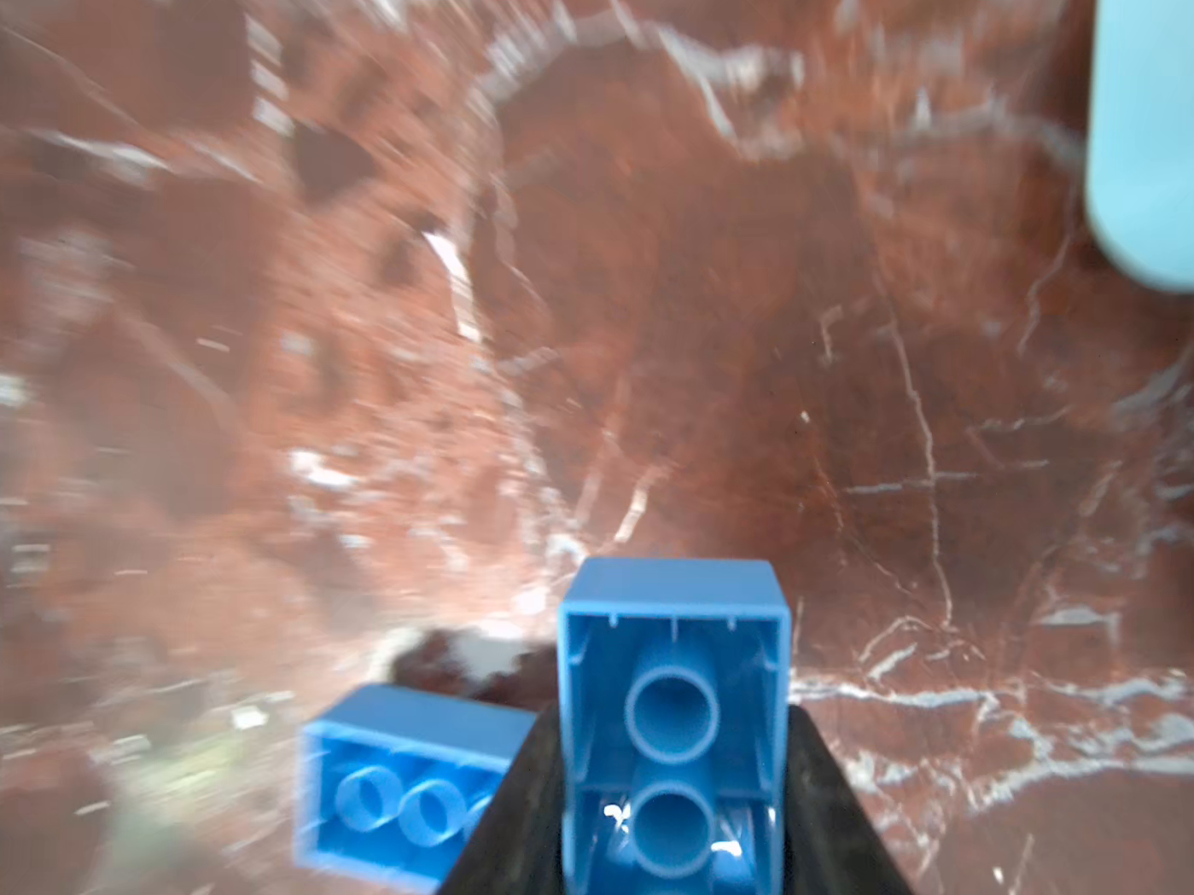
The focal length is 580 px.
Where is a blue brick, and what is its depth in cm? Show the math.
Position in the image: (672, 629)
Opposite edges: (562, 733), (786, 733)
Apparent span = 786 - 562 = 224 px
True span: about 3.0 cm
Depth = focal length * true span / apparent span = 580 * 3.0 / 224 = 7.8 cm
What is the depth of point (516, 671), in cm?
15.2
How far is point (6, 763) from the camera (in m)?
0.183
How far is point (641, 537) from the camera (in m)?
0.145
